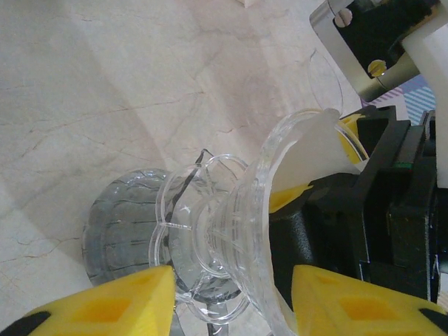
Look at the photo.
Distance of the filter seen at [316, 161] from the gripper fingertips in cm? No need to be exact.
Right now, the filter seen at [316, 161] is 6 cm from the gripper tips.

